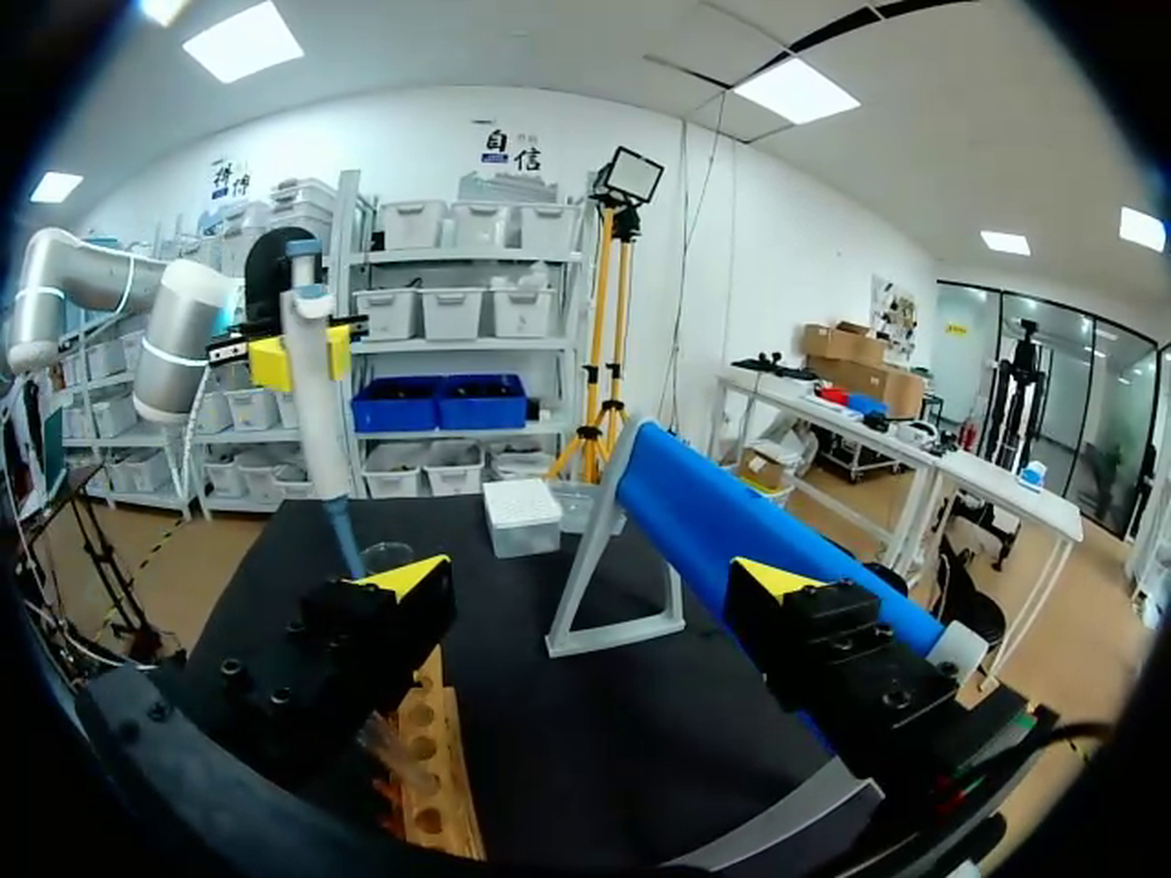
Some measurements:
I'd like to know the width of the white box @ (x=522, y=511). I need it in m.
0.107 m.
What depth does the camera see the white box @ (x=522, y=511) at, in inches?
21.7 in.
